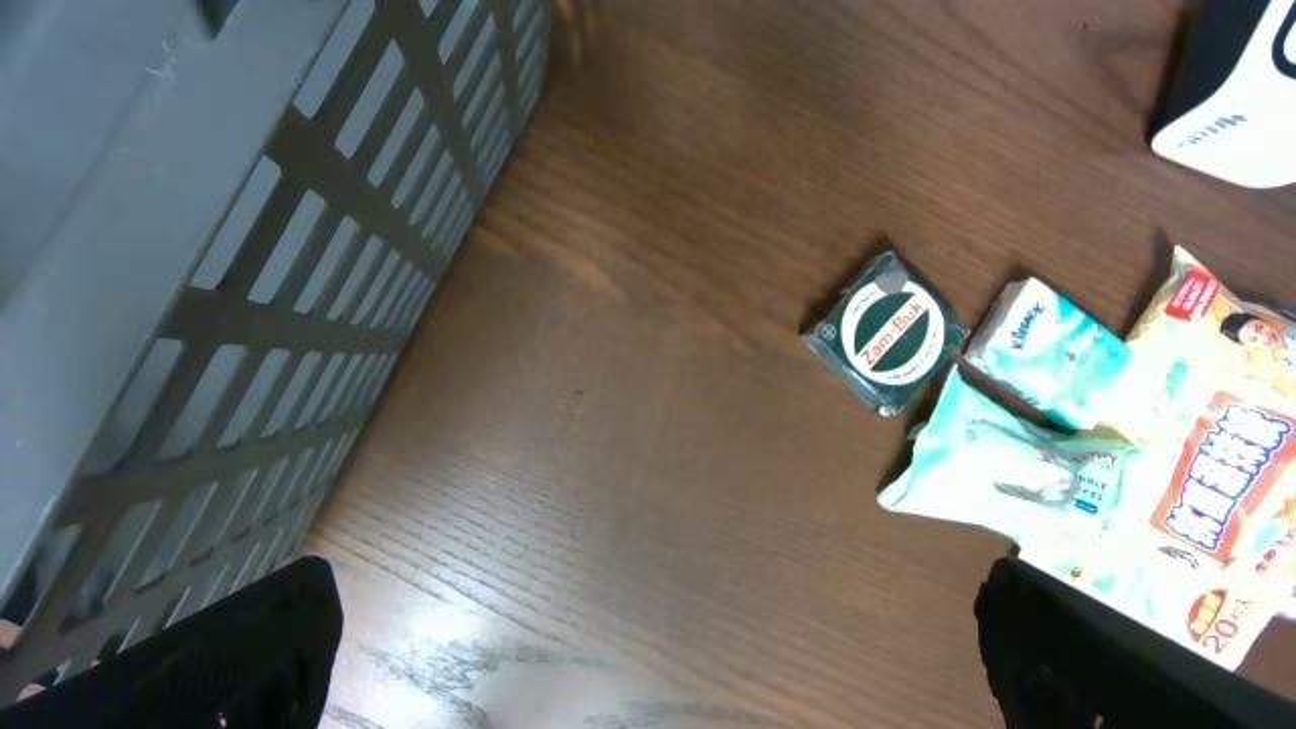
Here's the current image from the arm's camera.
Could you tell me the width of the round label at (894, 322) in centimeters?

My estimate is 5.4 cm.

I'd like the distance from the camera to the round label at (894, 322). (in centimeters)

I'd estimate 34.3 cm.

